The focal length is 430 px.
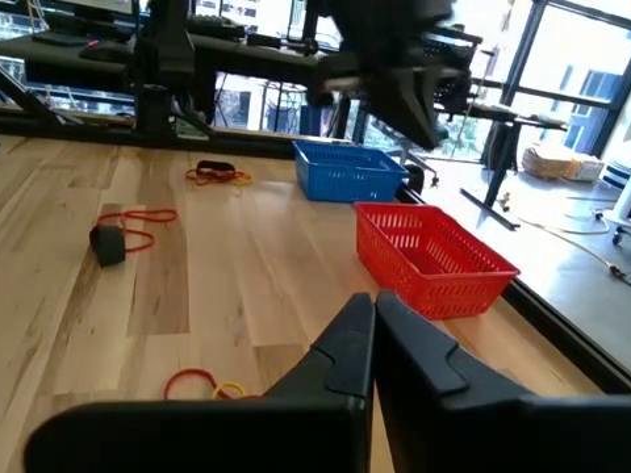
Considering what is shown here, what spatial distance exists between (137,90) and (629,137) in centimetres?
540.5

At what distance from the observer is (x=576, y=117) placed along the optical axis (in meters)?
4.466

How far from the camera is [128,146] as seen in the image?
68.3 cm

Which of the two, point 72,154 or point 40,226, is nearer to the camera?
point 40,226

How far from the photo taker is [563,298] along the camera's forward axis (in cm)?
220.7

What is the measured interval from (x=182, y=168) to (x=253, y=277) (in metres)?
0.299

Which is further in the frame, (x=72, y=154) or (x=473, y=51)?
(x=72, y=154)

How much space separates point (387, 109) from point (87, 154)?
446 millimetres

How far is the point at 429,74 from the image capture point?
0.392 m

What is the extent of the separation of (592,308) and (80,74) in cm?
243.9

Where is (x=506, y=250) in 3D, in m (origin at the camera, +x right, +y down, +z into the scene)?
(1.229, 0.089, 2.670)

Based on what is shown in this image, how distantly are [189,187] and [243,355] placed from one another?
32.2cm

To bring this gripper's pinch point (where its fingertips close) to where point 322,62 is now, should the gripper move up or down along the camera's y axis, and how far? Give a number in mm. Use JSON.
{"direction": "up", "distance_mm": 165}

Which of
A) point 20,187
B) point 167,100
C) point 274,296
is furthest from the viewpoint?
point 167,100

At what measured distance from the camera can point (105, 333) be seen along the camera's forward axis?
1.017 feet

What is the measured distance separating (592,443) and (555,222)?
3797 millimetres

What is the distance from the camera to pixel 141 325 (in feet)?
1.059

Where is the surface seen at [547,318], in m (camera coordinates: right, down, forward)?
(0.222, 0.079, 0.394)

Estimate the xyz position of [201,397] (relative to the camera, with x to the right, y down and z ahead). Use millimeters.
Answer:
(-71, 102, 272)

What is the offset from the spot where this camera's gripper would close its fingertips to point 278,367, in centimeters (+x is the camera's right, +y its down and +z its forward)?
(-4.3, 7.5, 19.9)

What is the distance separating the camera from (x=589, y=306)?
7.159 ft

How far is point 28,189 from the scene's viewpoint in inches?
19.25

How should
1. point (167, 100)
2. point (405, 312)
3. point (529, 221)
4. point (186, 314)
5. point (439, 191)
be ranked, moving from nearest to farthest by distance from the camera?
point (405, 312) → point (186, 314) → point (167, 100) → point (529, 221) → point (439, 191)

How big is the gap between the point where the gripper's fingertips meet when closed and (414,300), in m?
0.266

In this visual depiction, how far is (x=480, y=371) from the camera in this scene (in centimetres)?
6.4

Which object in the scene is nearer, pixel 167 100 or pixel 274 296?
pixel 274 296

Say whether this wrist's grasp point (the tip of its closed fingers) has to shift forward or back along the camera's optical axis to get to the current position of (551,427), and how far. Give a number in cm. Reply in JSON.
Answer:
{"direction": "back", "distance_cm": 7.5}
